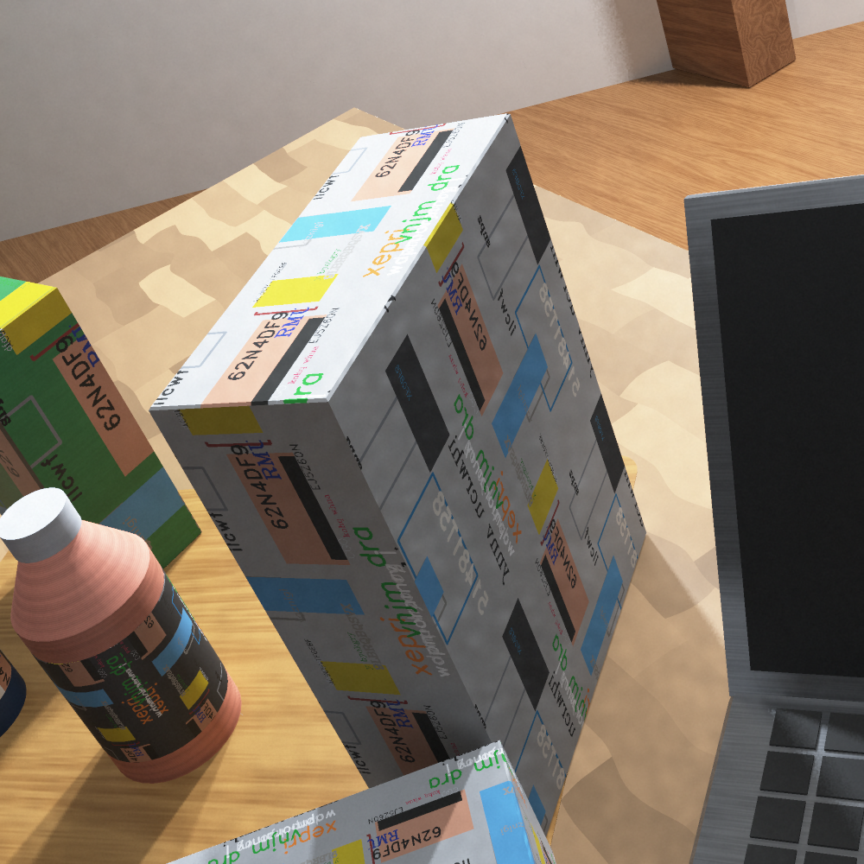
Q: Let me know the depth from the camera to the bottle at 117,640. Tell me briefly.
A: The bottle at 117,640 lies at roughly 516mm from the camera.
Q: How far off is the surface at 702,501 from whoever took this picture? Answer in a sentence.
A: Looking through the camera, the surface at 702,501 is about 586mm away.
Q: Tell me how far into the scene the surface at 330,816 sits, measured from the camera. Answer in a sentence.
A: Seen from the camera, the surface at 330,816 lies at a depth of 428mm.
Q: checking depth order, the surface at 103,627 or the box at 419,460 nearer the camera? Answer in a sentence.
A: Between the box at 419,460 and the surface at 103,627, the nearer to the camera turns out to be the box at 419,460.
